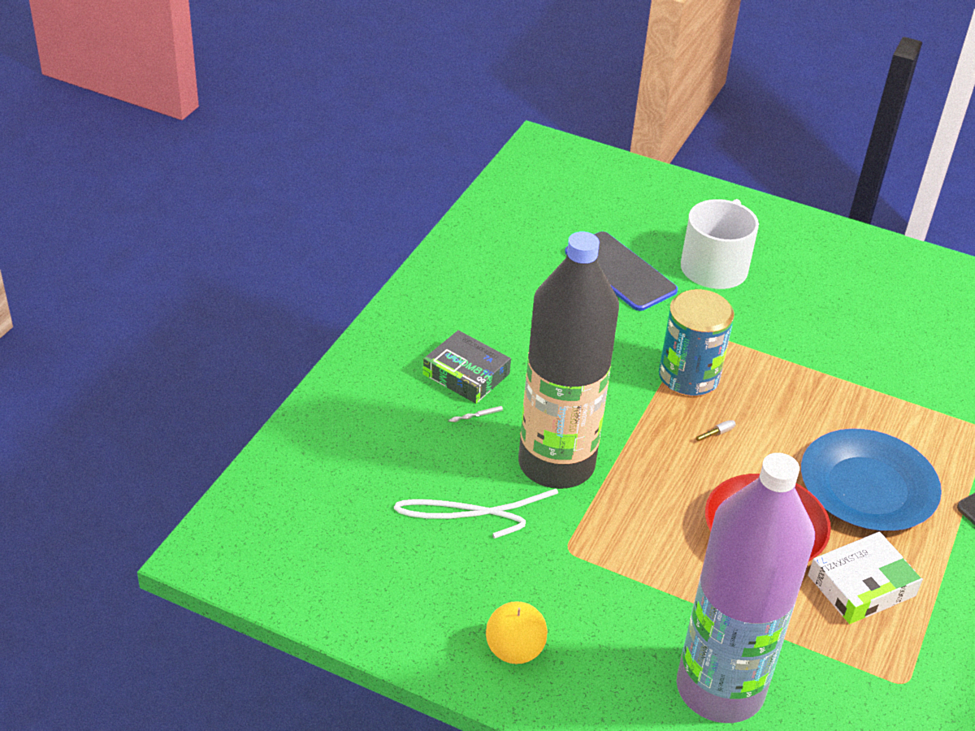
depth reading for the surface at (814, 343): 5.9 feet.
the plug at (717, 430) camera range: 5.5 feet.
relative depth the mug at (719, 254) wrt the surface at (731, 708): 1.5 feet.
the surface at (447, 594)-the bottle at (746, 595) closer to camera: The bottle at (746, 595).
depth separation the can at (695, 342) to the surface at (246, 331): 3.4 feet.
